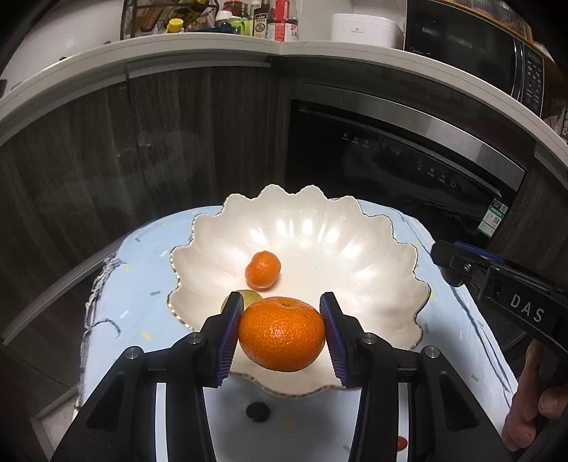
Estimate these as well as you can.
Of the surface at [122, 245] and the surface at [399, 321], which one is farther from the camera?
the surface at [122, 245]
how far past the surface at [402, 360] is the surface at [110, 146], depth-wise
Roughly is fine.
approx. 21 cm
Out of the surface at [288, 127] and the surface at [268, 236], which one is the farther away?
the surface at [288, 127]
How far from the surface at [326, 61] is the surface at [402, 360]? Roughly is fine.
approx. 56 cm
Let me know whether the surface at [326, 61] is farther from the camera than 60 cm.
no
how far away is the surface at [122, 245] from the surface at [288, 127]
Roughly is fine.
approx. 50 cm
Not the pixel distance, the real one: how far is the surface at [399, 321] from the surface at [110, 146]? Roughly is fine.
approx. 51 cm
